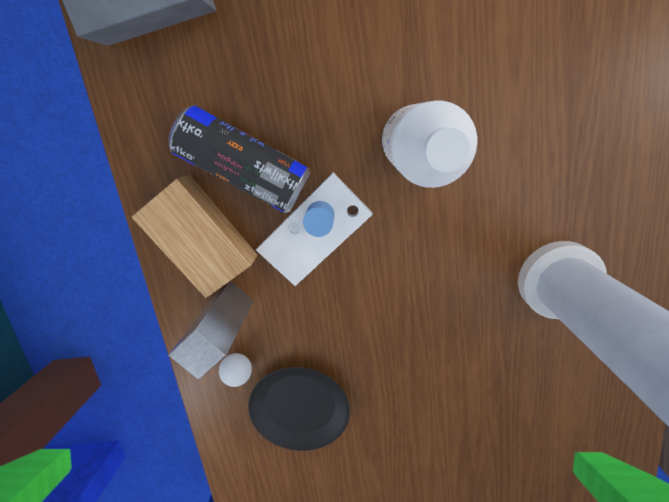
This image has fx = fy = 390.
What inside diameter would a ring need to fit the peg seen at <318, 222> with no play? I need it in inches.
1.2

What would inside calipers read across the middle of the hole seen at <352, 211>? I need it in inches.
0.5

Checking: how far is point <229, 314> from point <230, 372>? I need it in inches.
3.7

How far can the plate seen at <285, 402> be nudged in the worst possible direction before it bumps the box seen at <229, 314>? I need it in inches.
3.2

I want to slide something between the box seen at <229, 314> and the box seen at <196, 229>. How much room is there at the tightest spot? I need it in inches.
0.2

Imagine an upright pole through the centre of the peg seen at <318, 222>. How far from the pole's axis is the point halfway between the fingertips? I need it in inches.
1.6

